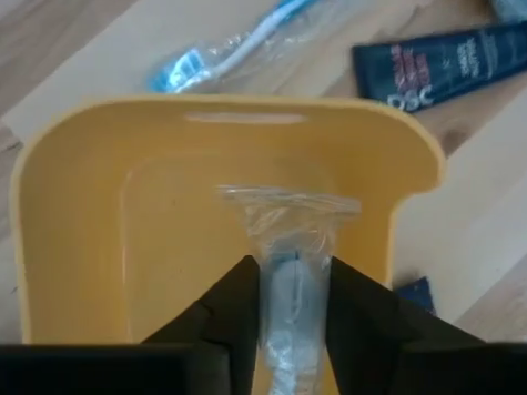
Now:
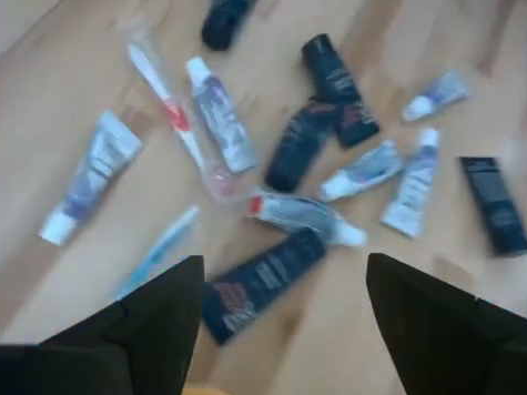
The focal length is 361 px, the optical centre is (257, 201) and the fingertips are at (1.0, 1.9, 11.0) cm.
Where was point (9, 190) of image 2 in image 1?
out of view
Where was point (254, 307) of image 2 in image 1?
[432, 94]
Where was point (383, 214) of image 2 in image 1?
out of view
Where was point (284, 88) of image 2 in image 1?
out of view
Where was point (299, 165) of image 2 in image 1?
out of view
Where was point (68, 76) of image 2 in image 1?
out of view
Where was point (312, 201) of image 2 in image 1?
out of view
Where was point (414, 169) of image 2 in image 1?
out of view
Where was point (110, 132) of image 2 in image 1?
out of view
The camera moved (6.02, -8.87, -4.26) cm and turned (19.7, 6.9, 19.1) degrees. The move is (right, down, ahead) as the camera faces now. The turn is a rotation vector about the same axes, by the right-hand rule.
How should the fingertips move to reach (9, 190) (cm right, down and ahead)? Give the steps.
Match in image 1: out of view, so can't triangulate
Depth by eye ≈ 25.4 cm
Right of the camera ≈ -17.7 cm
Down from the camera ≈ -0.8 cm
Offset = (right, down, depth) − fingertips = (-17.7, -0.8, 25.4) − (1.0, 1.9, 11.0) = (-18.7, -2.7, 14.4) cm
If I closed now, would that point be between the fingertips? no
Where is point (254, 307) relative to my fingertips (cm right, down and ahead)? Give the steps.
Match in image 1: (432, 94)
Lens distortion: small
Without the rotation = (432, 94) rotated by (-19.7, -6.9, -19.1) degrees = (353, 182)
Disparity in y = 182 − 307 = -125 px
Pixels from centre = 182 − 201 = -19 px
Depth = (focal length × move down − pixels from centre × move ahead) ÷ disparity = (361 × (-8.87) − (-19) × (-4.26)) ÷ (-125) = (-3202.07 − 80.94) ÷ (-125) = -3283.01 ÷ (-125) = 26.3 cm
Right of the camera = (x − centre x) × depth ÷ focal length = (254 − 257) × 26.3 ÷ 361 = -0.2 cm
Down from the camera = (y − centre y) × depth ÷ focal length = (307 − 201) × 26.3 ÷ 361 = 7.7 cm
Offset = (right, down, depth) − fingertips = (-0.2, 7.7, 26.3) − (1.0, 1.9, 11.0) = (-1.2, 5.8, 15.3) cm
If I closed now, would that point be between the fingertips? no
